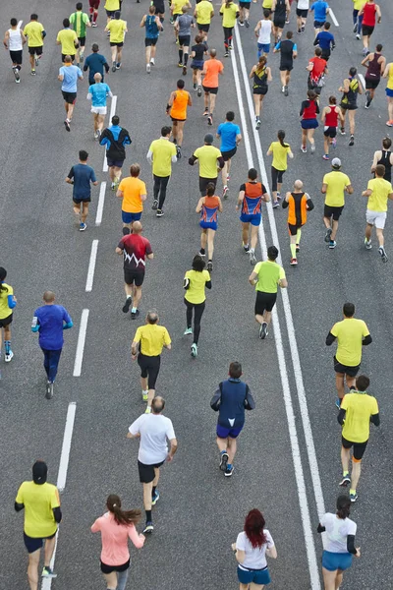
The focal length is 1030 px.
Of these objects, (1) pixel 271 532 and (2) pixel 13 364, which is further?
(2) pixel 13 364

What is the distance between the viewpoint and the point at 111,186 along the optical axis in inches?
896

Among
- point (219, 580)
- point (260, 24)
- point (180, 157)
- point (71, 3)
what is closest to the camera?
point (219, 580)

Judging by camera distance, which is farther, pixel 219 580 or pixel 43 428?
pixel 43 428

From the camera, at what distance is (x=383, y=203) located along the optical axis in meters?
20.2

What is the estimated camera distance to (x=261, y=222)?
851 inches

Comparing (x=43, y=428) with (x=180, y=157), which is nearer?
(x=43, y=428)

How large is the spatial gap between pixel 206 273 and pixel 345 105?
417 inches

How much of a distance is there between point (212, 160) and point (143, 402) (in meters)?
6.74

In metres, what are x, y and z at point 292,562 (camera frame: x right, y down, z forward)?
(1.19, 3.34, 12.89)

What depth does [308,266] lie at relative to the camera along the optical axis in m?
20.1

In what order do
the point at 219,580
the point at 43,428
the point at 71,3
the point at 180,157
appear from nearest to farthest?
the point at 219,580, the point at 43,428, the point at 180,157, the point at 71,3

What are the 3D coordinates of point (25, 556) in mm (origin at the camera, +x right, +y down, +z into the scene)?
(-2124, 3231, 12812)

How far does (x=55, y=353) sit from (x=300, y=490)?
4181 millimetres

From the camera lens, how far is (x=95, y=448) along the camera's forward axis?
14.7 m

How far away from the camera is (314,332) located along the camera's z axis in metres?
18.0

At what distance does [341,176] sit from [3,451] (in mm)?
9020

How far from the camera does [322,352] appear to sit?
17375 millimetres

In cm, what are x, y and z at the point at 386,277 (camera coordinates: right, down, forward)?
(366, -33, 1992)

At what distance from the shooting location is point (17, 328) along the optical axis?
17547mm

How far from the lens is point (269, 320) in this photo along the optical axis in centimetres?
1770

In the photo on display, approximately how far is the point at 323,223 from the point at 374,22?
1153 centimetres

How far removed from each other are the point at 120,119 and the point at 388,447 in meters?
13.9
